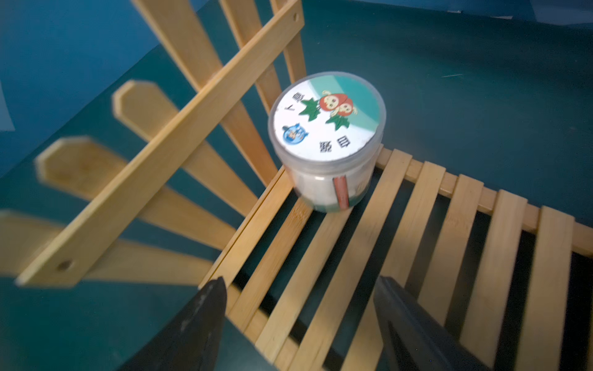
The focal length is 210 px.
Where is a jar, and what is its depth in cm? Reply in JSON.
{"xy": [326, 121], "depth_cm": 14.3}
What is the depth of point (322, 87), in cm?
15.6
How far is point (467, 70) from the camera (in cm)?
27.5
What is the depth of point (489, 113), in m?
0.24
